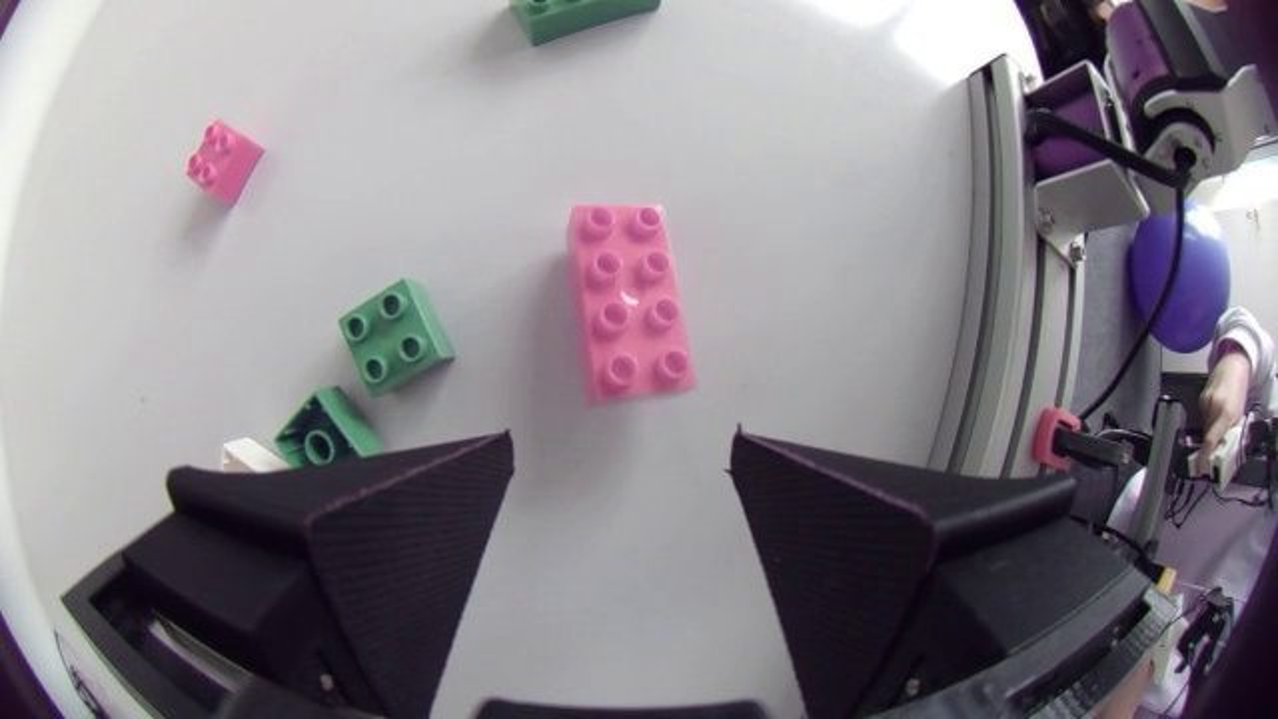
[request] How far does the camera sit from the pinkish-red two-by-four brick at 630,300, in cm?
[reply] Estimated at 14.6cm.
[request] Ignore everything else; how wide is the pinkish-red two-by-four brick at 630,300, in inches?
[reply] 1.3in, roughly.
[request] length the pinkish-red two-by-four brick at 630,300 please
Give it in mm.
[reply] I'd say 63mm.
